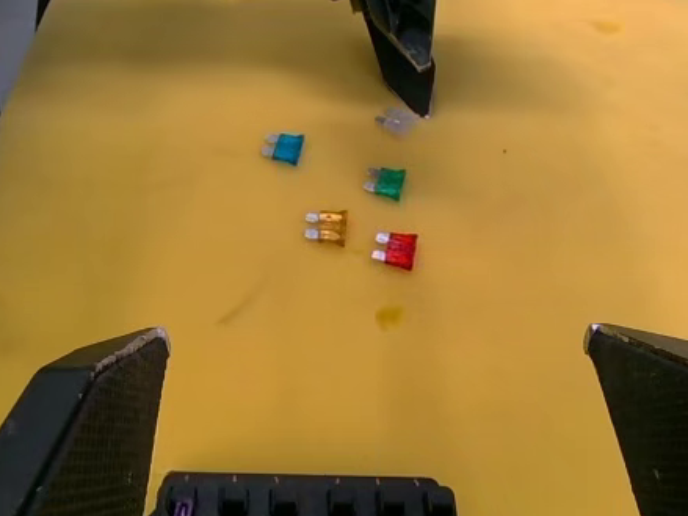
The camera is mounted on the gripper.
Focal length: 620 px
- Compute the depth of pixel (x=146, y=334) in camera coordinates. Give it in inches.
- Maybe 4 in.
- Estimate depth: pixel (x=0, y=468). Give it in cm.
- The camera is 6 cm from pixel (x=0, y=468).
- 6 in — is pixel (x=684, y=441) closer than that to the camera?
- Yes.
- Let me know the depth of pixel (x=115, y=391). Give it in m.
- It's roughly 0.08 m from the lens.
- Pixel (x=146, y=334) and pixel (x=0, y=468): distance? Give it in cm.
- Just about 4 cm.
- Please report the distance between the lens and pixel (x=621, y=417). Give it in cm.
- Estimated at 10 cm.
